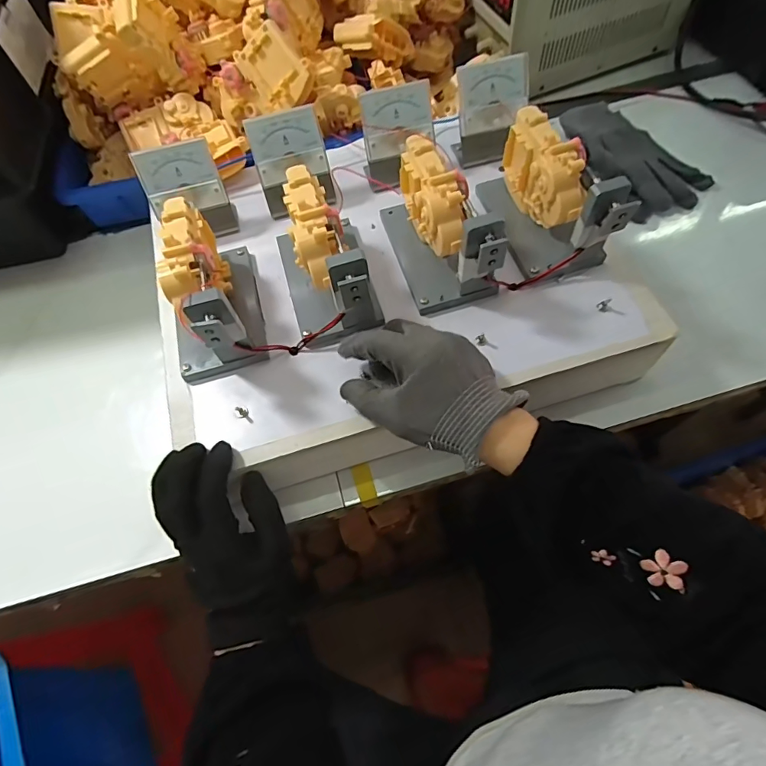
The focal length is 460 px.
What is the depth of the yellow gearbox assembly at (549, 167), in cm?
37.9
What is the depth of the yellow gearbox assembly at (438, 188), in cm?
37.4
